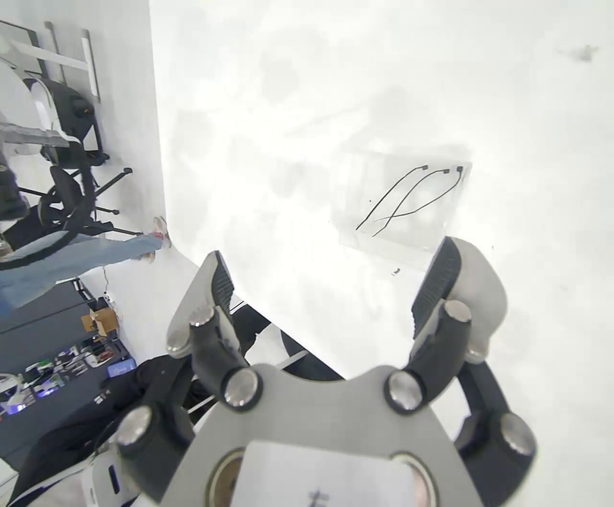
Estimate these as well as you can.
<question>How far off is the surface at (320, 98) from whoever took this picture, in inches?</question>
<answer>9.1 inches</answer>
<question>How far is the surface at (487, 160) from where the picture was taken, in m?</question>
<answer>0.175 meters</answer>
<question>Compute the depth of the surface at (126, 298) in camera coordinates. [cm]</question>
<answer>288.5 centimeters</answer>
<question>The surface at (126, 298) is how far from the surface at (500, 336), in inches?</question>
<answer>156.7 inches</answer>
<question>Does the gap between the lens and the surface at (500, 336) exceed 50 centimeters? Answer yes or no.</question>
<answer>no</answer>
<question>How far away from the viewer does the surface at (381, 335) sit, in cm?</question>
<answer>27.1 centimeters</answer>
